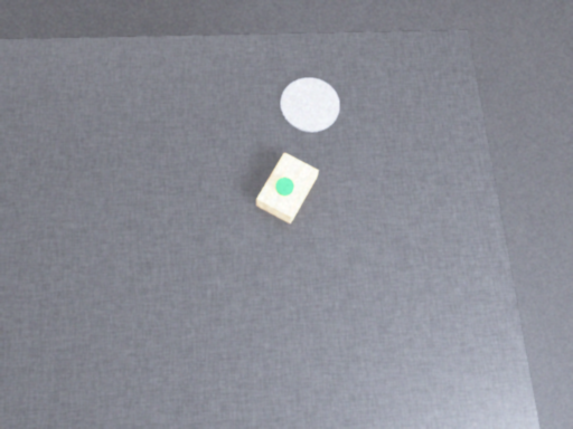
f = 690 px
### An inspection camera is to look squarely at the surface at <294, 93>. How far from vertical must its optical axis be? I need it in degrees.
0 deg.

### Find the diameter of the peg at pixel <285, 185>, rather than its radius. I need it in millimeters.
27 millimetres.

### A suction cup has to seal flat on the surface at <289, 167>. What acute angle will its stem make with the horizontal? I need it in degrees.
90 deg.

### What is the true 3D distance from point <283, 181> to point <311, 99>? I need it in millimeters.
152 millimetres.

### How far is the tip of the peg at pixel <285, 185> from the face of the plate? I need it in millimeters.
7 millimetres.

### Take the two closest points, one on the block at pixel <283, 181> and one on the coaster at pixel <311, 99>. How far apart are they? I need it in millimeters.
56 millimetres.

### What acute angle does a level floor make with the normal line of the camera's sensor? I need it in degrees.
71 deg.

